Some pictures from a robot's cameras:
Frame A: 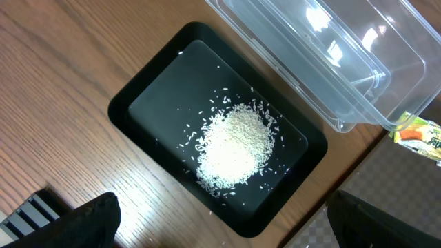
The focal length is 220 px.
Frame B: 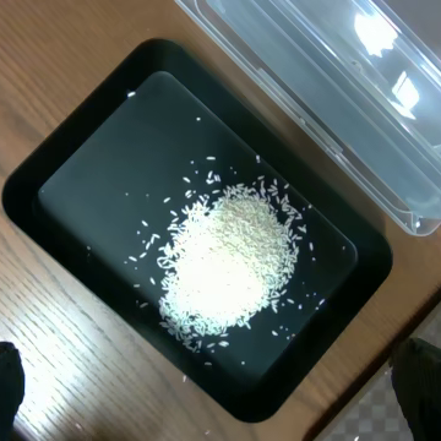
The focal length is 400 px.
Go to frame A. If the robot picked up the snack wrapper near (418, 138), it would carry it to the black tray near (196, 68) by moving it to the left in the frame.
